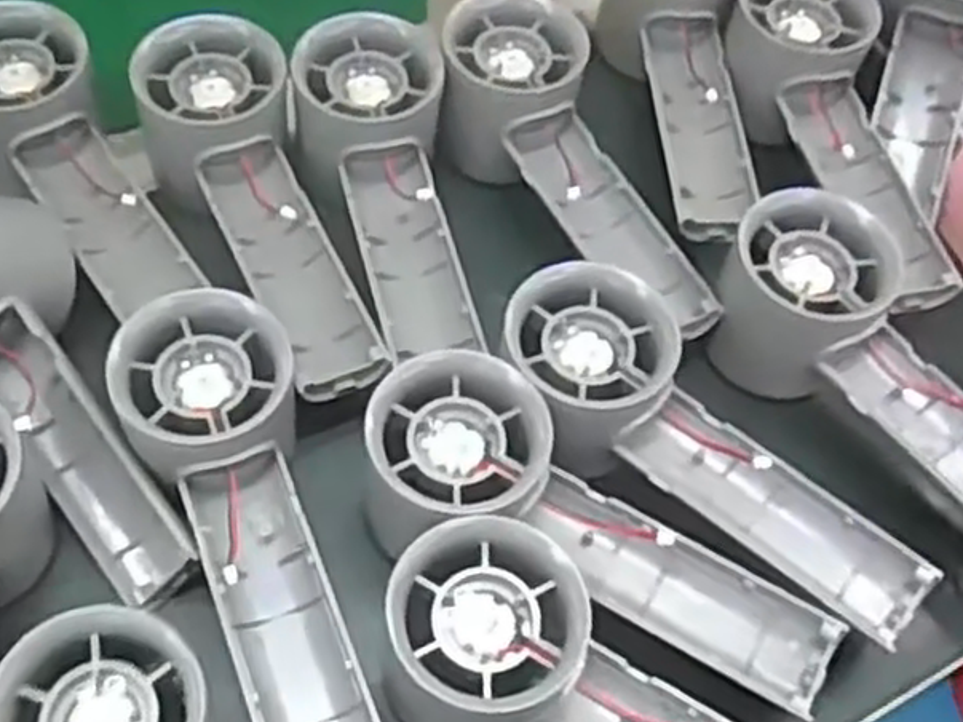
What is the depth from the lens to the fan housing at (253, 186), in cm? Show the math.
Edge pixels: (182, 17), (317, 404)
Real size across the line of sight: about 15.5 cm
Size in the image = sqrt((317 - 182)^2 + (404 - 17)^2) = 410 px
Focal length: about 1110 px
Distance = focal length * real size / size in the image = 1110 * 15.5 / 410 = 42.0 cm
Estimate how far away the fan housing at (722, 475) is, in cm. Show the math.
Edge pixels: (518, 285), (891, 649)
Real size across the line of sight: about 17.3 cm
Size in the image = sqrt((891 - 518)^2 + (649 - 285)^2) = 521 px
Distance = focal length * real size / size in the image = 1110 * 17.3 / 521 = 36.9 cm
